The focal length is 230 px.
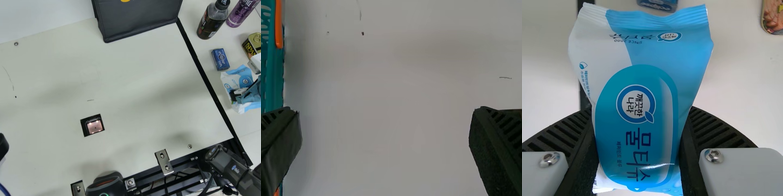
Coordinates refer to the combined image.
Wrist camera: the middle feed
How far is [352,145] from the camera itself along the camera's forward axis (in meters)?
0.359

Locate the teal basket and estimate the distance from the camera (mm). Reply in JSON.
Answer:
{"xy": [273, 81], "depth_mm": 310}

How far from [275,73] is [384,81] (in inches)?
6.21

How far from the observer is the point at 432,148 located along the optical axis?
0.363 metres

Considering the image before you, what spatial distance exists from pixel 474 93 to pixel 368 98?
17.8 cm

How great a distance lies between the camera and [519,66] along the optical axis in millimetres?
400

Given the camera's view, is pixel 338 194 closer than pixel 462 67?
Yes

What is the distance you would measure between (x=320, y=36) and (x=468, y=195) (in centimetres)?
34.8

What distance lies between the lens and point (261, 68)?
20.10 inches

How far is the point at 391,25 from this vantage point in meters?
0.407

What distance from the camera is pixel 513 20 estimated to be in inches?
16.52

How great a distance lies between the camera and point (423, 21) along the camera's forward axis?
16.22 inches

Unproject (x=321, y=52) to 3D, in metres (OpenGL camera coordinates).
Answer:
(-0.116, 0.076, -0.391)

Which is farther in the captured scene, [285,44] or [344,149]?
[285,44]

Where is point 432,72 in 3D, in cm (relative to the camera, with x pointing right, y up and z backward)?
(6.9, 4.4, -39.1)

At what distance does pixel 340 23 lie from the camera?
1.326 ft

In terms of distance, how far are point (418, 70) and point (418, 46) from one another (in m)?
0.044
